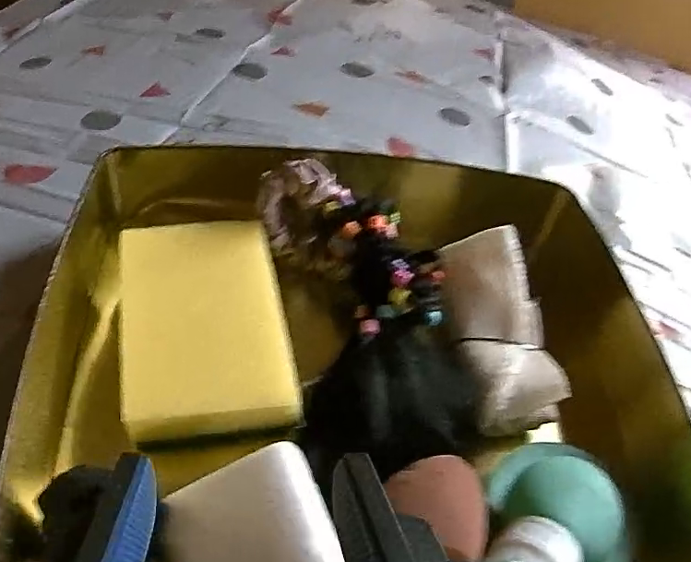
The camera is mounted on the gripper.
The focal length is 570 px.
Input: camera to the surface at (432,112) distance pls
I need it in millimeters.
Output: 466 millimetres.
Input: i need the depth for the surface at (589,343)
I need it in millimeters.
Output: 297 millimetres.
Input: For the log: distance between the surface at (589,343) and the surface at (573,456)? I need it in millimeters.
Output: 89 millimetres.
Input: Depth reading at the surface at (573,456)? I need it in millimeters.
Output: 228 millimetres.
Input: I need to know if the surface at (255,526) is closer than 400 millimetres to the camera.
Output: Yep.
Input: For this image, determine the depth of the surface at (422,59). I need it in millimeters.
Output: 543 millimetres.
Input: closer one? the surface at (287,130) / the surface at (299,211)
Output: The surface at (299,211).
